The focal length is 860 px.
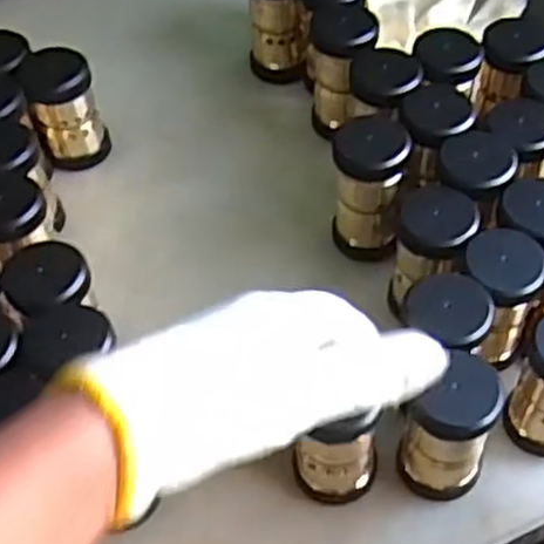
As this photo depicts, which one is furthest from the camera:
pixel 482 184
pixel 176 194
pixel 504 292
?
pixel 176 194

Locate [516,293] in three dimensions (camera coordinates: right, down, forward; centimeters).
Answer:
(12.7, 1.1, 43.8)

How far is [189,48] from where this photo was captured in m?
0.69

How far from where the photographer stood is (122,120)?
2.128 feet

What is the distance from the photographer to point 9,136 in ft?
1.81

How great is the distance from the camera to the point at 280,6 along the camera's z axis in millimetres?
634

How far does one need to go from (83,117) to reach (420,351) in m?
0.34

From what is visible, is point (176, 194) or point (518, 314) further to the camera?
point (176, 194)

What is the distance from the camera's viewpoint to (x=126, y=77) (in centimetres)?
67.2

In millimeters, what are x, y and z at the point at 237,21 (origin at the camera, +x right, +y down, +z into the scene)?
(-27, -202, 713)

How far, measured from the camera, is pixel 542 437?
468 mm

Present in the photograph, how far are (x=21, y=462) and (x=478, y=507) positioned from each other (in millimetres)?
257

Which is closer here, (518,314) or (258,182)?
(518,314)

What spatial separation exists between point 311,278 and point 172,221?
10.7 centimetres

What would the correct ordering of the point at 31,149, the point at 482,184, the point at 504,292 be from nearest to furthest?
the point at 504,292
the point at 482,184
the point at 31,149

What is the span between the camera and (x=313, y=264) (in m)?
0.56

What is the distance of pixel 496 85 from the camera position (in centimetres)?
58.1

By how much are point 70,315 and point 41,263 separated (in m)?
0.04

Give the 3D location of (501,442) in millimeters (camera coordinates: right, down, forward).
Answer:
(130, 97, 475)

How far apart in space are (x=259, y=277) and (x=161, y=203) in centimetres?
9.5

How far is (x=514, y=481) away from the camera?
1.516 ft

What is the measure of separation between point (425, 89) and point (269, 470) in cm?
25.1

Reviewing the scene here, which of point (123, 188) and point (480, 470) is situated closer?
point (480, 470)
